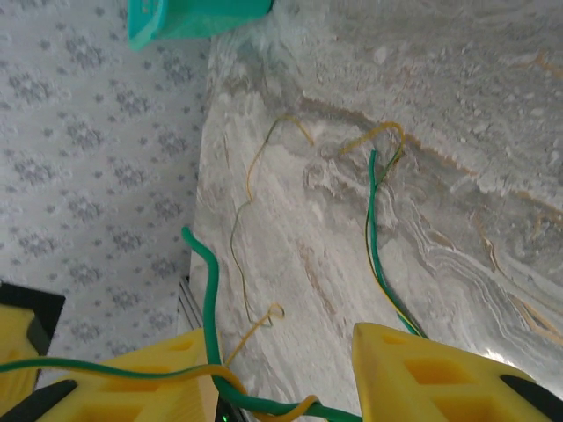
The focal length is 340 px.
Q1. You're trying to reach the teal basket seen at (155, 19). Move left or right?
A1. Left.

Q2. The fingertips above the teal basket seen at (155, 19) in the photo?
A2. No.

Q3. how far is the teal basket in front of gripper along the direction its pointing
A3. 250 millimetres.

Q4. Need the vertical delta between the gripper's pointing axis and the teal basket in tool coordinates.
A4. Up by 95 millimetres.

